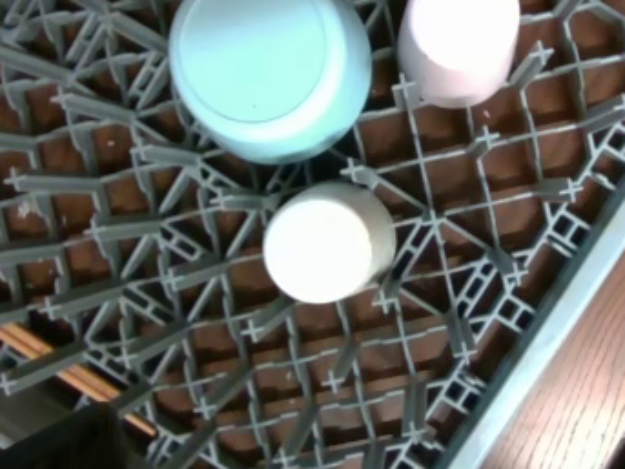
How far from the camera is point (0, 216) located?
0.46 metres

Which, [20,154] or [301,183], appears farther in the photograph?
[20,154]

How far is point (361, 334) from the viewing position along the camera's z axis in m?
0.41

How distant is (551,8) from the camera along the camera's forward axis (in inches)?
14.81

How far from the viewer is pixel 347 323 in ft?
1.36

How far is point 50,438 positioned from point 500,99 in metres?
0.36

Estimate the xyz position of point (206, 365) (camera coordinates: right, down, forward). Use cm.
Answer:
(-7.3, 9.4, 44.3)

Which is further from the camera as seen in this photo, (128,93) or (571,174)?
(128,93)

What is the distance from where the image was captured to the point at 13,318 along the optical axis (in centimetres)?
45.1

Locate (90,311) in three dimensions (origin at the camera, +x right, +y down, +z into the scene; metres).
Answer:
(-0.155, 0.055, 0.450)

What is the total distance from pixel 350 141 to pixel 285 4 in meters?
0.11

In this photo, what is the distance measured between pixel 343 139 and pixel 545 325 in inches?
7.33

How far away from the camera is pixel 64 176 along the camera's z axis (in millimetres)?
439

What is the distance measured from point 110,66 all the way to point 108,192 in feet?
0.29

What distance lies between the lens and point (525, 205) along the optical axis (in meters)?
0.39

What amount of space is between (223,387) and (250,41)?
9.17 inches

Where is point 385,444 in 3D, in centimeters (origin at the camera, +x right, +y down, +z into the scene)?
(5.2, 14.7, 41.2)

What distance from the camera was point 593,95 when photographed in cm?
37.5

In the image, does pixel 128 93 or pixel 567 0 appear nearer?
pixel 567 0

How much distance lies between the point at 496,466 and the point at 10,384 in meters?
0.34

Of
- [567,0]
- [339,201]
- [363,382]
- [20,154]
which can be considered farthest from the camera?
[20,154]

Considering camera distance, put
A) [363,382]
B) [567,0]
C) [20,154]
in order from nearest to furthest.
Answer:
[567,0]
[363,382]
[20,154]

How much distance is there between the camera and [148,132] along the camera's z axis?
42.9cm
